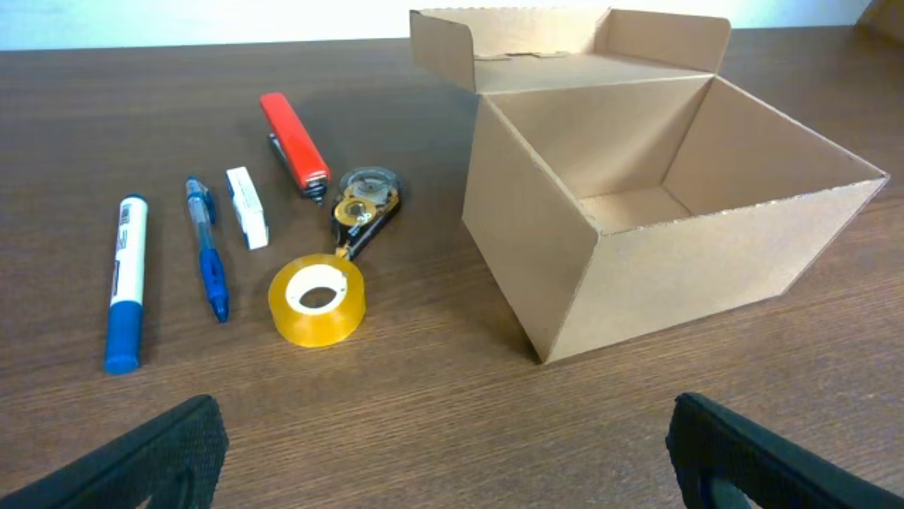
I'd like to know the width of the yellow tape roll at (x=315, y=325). 5.3 cm
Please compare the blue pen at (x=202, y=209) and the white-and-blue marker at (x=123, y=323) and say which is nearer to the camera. The white-and-blue marker
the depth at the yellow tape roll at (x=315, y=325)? 25.1 cm
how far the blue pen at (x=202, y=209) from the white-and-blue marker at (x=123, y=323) 9.9 cm
